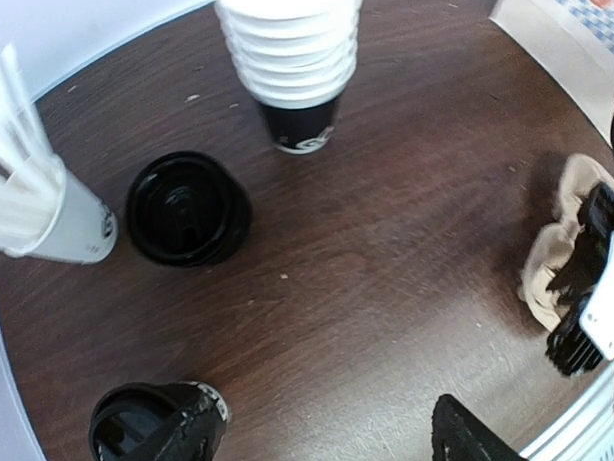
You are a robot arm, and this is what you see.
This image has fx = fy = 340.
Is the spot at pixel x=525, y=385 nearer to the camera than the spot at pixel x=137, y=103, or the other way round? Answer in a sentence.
I'd say the spot at pixel x=525, y=385.
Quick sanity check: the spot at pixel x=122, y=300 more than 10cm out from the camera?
Yes.
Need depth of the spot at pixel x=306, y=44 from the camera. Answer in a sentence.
The camera is 17.8cm from the spot at pixel x=306, y=44.
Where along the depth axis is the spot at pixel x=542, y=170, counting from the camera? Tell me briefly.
Somewhere near 33.4cm.
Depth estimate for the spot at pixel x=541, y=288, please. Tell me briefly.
Maybe 26.3cm.
